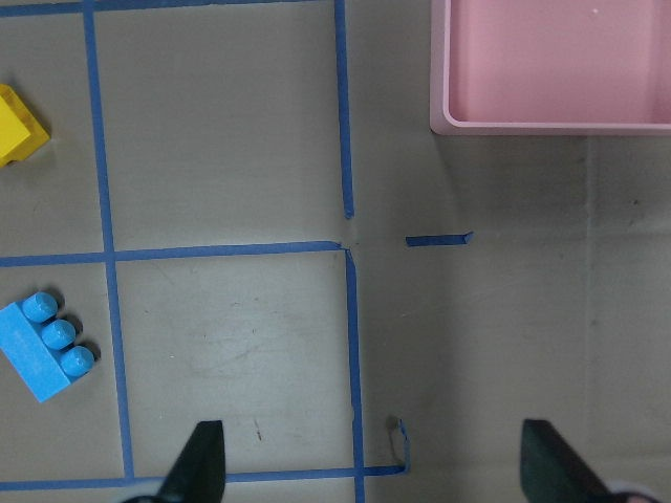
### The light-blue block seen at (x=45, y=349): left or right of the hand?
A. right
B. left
B

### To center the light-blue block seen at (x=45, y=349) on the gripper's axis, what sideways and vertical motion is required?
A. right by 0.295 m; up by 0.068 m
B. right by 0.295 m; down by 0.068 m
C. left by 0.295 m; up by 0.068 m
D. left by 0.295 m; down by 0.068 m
D

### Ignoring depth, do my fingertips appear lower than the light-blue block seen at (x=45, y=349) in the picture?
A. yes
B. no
A

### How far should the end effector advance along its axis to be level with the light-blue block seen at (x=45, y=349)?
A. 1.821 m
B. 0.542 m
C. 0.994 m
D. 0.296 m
D

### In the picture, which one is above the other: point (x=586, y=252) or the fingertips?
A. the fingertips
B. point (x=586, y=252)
B

